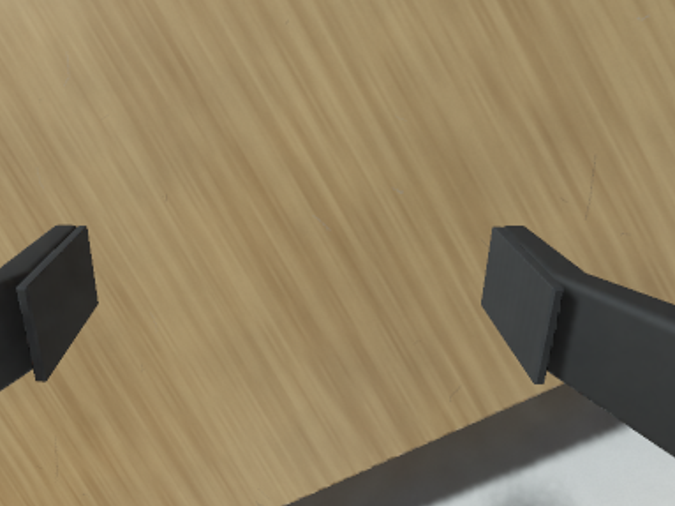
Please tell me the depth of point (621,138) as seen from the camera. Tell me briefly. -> Estimated at 185 mm.
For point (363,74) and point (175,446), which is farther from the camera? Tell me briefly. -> Point (175,446) is the more distant one.
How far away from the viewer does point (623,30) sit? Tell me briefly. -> Somewhere near 177 mm.
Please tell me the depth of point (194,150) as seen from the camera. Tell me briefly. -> Depth: 190 mm.
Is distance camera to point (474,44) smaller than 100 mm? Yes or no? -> No.
